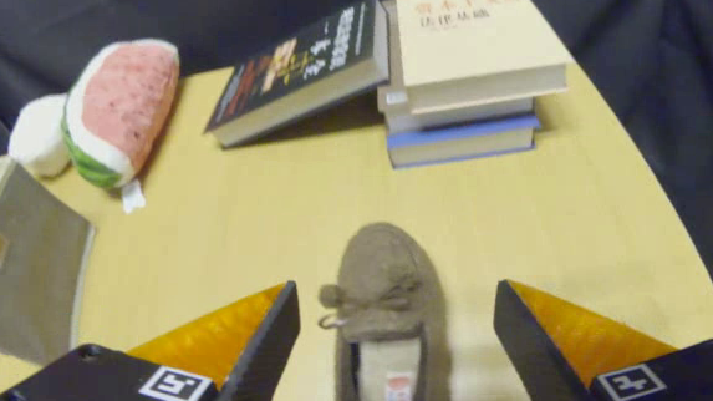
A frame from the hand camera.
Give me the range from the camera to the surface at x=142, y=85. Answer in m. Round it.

0.53 meters, roughly.

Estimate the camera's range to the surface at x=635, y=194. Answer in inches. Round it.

It's roughly 14 inches from the lens.

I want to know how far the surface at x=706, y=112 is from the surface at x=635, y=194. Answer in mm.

It comes to 536 millimeters.

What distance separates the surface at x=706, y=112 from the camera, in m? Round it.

I'd estimate 0.59 meters.

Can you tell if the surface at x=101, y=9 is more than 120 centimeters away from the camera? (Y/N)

N

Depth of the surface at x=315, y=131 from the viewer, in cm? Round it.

It's 52 centimeters away.

